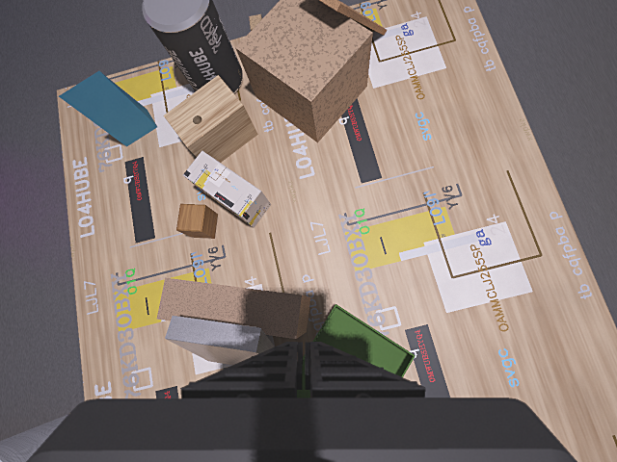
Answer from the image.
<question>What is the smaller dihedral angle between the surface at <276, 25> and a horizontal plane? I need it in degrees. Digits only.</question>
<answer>0</answer>
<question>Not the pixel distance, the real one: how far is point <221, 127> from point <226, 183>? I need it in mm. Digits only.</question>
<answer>61</answer>
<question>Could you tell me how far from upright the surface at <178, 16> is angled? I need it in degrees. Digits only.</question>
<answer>90</answer>
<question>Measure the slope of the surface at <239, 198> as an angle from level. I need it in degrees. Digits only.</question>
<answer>0</answer>
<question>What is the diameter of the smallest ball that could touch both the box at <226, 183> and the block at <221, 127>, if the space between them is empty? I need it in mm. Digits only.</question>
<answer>4</answer>
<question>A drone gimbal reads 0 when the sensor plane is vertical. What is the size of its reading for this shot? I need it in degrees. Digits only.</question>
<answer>77</answer>
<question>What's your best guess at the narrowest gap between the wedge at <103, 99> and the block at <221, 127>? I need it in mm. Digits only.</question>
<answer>48</answer>
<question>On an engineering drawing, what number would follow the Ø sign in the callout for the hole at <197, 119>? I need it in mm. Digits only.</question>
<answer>10</answer>
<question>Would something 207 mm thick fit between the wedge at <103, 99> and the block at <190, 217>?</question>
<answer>no</answer>
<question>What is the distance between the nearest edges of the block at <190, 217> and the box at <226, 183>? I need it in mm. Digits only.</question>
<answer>11</answer>
